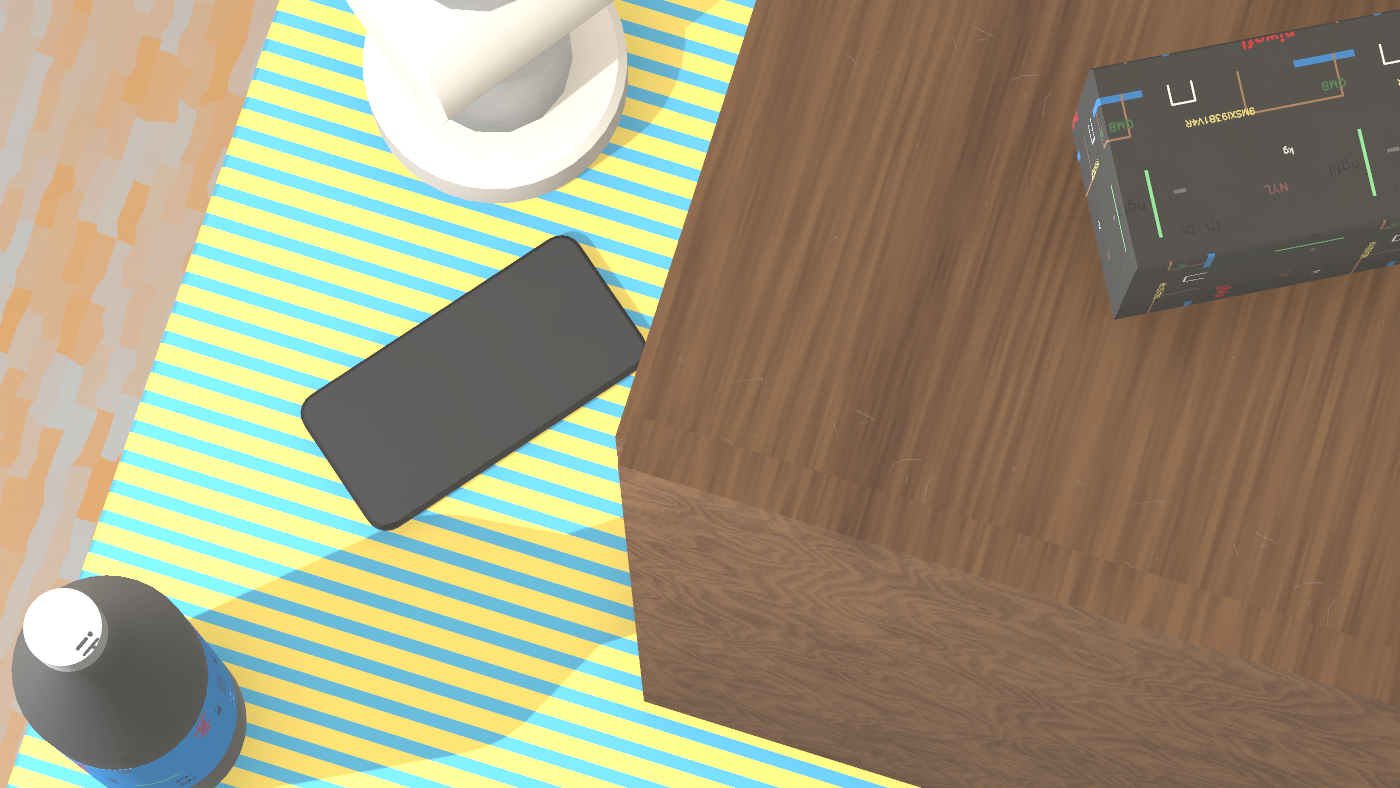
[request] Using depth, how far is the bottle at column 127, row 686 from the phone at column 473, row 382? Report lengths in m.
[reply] approx 0.30m
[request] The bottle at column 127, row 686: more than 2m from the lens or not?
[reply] no
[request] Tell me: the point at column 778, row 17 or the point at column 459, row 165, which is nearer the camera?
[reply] Going with the point at column 778, row 17.
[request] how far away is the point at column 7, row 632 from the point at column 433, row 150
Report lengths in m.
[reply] Around 0.73m.
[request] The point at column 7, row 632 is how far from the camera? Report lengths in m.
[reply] Somewhere near 2.53m.
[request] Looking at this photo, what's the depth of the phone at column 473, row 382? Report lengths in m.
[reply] Looks like 1.92m.
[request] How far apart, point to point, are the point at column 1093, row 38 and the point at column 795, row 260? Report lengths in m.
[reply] Just about 0.12m.
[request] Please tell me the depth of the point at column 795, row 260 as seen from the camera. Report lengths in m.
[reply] Estimated at 1.33m.
